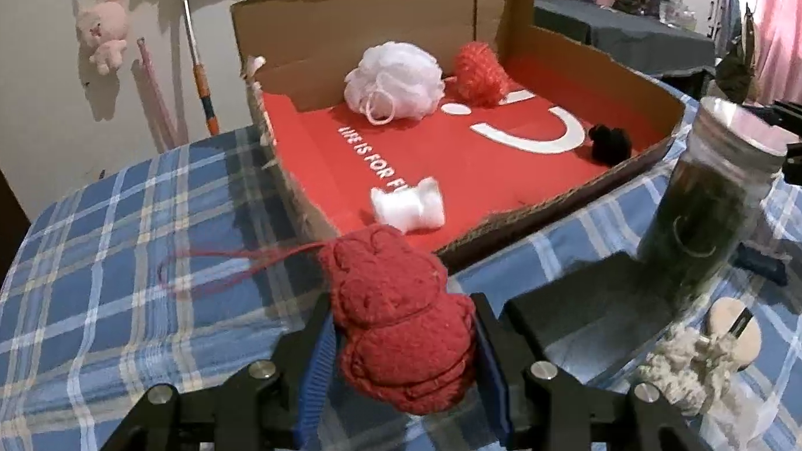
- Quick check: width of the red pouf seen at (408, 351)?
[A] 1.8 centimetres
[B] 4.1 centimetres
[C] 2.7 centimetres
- [B] 4.1 centimetres
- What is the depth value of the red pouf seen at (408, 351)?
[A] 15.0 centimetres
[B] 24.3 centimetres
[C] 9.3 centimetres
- [C] 9.3 centimetres
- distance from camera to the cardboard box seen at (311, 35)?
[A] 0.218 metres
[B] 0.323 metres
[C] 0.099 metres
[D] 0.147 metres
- [B] 0.323 metres
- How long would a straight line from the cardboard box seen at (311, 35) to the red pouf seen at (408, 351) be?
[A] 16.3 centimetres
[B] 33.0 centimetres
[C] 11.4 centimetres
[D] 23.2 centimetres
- [B] 33.0 centimetres
